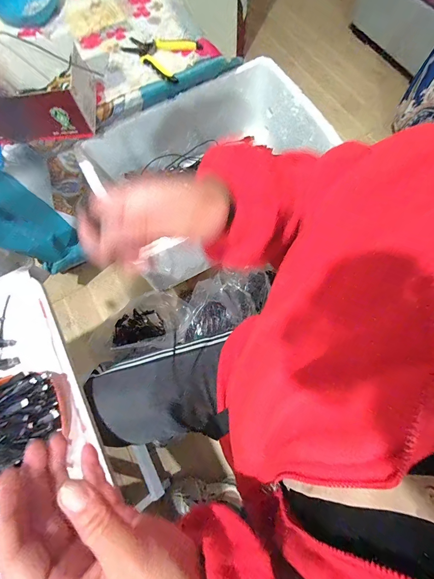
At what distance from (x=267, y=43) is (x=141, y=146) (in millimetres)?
997

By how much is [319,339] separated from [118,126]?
66.2 cm

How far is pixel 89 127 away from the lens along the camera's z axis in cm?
51.8

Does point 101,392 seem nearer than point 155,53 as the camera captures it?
Yes

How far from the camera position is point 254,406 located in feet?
1.05

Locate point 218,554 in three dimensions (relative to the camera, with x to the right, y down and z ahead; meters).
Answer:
(0.001, 0.184, 0.195)

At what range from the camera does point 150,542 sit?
172mm

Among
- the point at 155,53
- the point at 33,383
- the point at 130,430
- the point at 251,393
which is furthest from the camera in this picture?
the point at 155,53

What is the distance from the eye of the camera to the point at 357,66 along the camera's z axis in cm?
126.5

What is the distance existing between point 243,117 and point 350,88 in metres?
0.78

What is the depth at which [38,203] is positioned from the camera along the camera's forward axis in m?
0.68

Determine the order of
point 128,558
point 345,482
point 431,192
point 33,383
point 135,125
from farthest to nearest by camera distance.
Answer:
point 135,125
point 33,383
point 431,192
point 345,482
point 128,558

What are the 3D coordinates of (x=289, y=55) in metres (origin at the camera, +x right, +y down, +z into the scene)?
(0.320, -1.030, 1.233)

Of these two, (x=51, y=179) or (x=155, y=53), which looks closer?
(x=155, y=53)

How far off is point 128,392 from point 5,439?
16.4 cm

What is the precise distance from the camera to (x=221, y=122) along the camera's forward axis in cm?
75.2

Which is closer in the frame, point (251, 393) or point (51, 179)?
point (251, 393)

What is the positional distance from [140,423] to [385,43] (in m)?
1.68

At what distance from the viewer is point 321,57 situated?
126.3cm

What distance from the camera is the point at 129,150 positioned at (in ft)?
2.33

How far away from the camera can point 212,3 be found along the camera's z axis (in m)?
1.09

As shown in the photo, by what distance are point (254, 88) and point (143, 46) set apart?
0.896 ft

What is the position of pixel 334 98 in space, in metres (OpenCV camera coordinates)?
(0.502, -0.814, 1.193)
